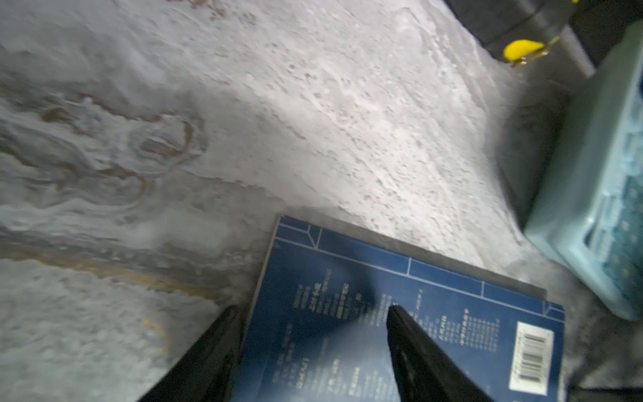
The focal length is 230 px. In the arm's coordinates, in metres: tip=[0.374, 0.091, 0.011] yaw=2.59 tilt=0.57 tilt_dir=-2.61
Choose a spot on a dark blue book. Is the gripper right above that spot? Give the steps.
Dark blue book: at (347, 265)
Spot straight below the gripper: (319, 322)
Error right in the picture ≈ 0.013 m
Error up in the picture ≈ 0.021 m
Picture right, in the arm's axes = (cos(yaw), sin(yaw)) = (cos(2.59), sin(2.59)) = (-0.852, 0.524)
Picture up, in the arm's axes = (-sin(yaw), cos(yaw)) = (-0.524, -0.852)
Move = error right · picture right + error up · picture up = 0.013 · (-0.852, 0.524) + 0.021 · (-0.524, -0.852) = (-0.022, -0.011) m
New position = tip + move = (0.374, 0.091) + (-0.022, -0.011) = (0.352, 0.080) m
Length of the move = √((-0.022)² + (-0.011)²) = 0.025 m
Lined up (within 0.02 m)? 0.025 ≥ 0.02, so no
